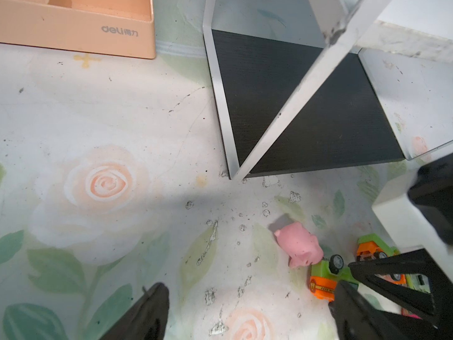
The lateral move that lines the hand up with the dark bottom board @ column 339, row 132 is 124 millimeters to the right.
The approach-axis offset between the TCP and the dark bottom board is 217 millimeters.
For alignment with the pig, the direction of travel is right.
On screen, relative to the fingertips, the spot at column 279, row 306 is lower.
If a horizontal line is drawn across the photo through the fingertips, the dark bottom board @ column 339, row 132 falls above it.
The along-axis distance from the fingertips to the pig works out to 93 millimeters.
